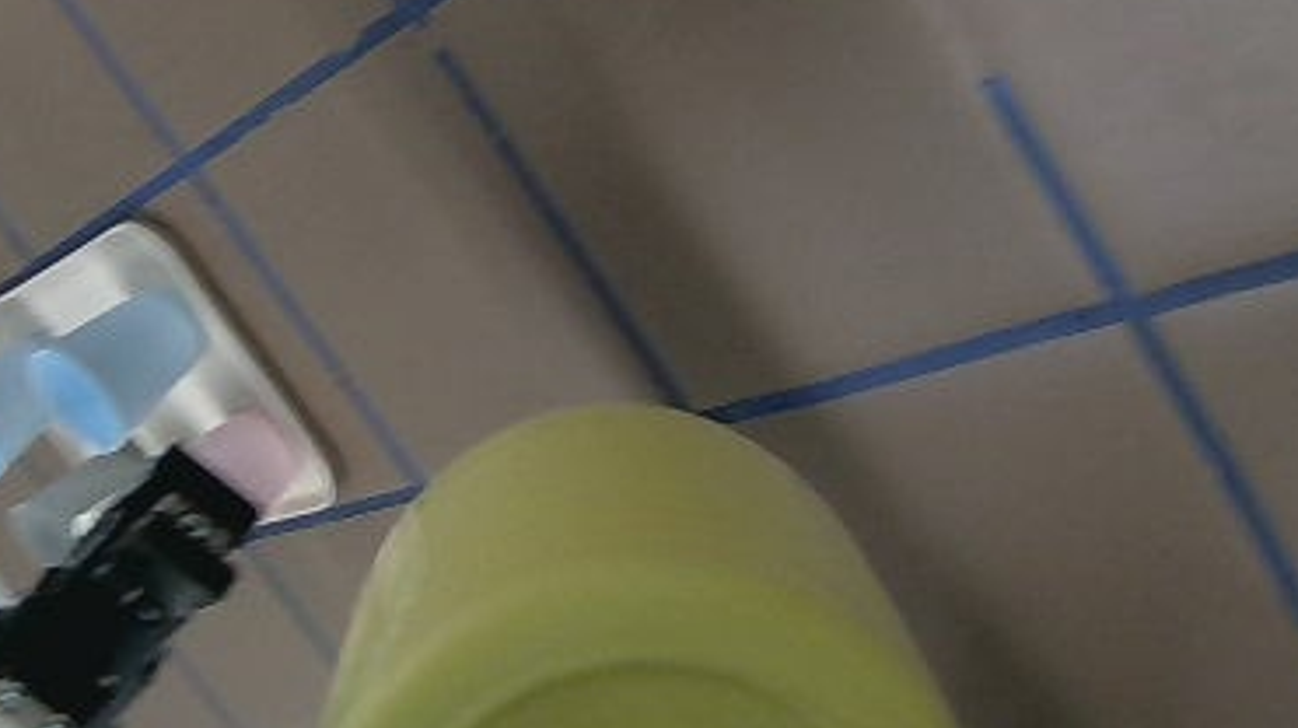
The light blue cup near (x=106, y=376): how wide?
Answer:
65 millimetres
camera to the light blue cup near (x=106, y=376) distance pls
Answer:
965 millimetres
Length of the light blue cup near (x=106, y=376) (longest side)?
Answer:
106 millimetres
